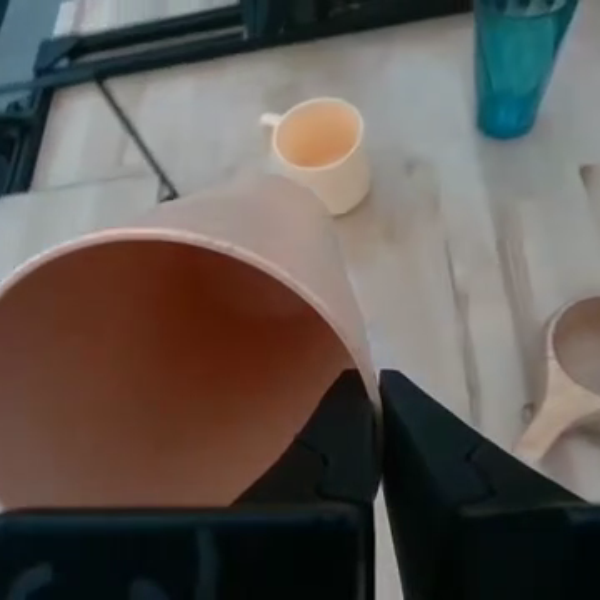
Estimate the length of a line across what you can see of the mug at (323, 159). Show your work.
Physical size: about 11.2 cm
Endpoints: (306, 102), (341, 214)
Size in the image = sqrt((341 - 306)^2 + (214 - 102)^2) = 117 px
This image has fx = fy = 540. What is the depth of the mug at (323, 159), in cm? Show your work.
Distance from the camera = focal length * physical size / size in the image = 540 * 11.2 / 117 = 51.7 cm
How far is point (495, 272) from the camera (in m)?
0.51
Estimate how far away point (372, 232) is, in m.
0.55
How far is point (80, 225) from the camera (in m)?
0.56
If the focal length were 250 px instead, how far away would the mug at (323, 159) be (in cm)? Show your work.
Distance from the camera = focal length * physical size / size in the image = 250 * 11.2 / 117 = 23.9 cm
